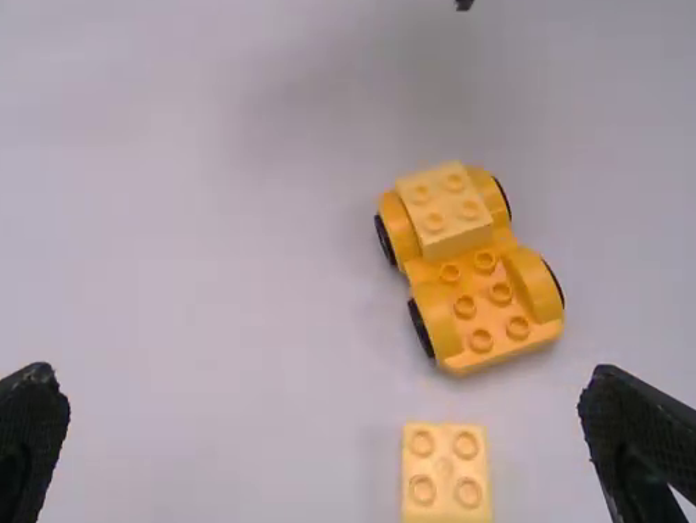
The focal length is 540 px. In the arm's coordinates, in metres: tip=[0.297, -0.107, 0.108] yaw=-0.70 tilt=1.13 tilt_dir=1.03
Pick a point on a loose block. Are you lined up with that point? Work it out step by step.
Loose block: at (447, 473)
Where the gripper would land, going straight down: (433, 500)
Offset right in the picture ≈ 0.006 m
Offset up in the picture ≈ 0.009 m
Picture right, in the arm's axes = (cos(yaw), sin(yaw)) = (cos(-0.70), sin(-0.70)) = (0.765, -0.644)
Picture up, in the arm's axes = (-sin(yaw), cos(yaw)) = (0.644, 0.765)
Move = offset right · picture right + offset up · picture up = 0.006 · (0.765, -0.644) + 0.009 · (0.644, 0.765) = (0.010, 0.003) m
New position = tip + move = (0.297, -0.107) + (0.010, 0.003) = (0.307, -0.104) m
Distance to move = √(0.010² + 0.003²) = 0.010 m
Lined up (within 0.02 m)? 0.010 < 0.02, so yes
